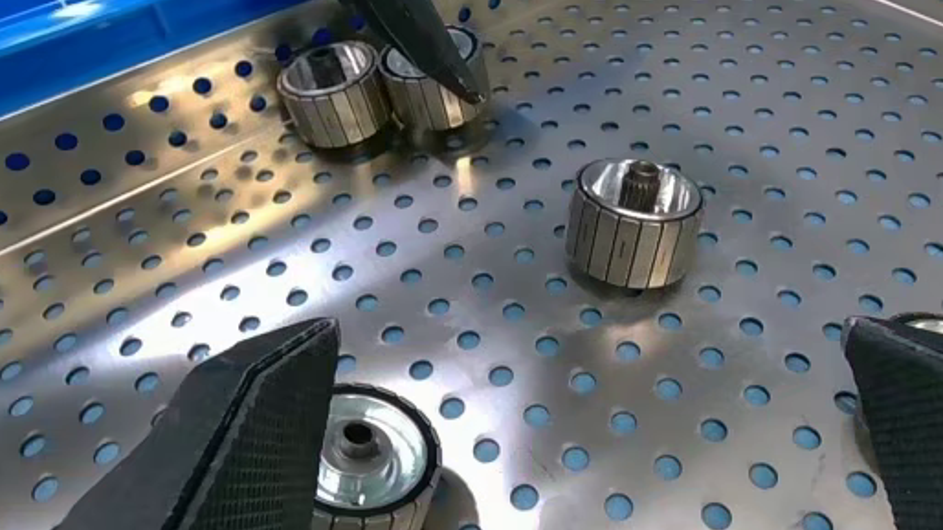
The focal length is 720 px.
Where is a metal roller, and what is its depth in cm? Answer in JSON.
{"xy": [633, 222], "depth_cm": 18.4}
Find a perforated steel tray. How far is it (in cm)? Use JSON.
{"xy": [661, 474], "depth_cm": 16.7}
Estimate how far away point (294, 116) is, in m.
0.254
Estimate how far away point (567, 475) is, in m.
0.167
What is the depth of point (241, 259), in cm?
22.6
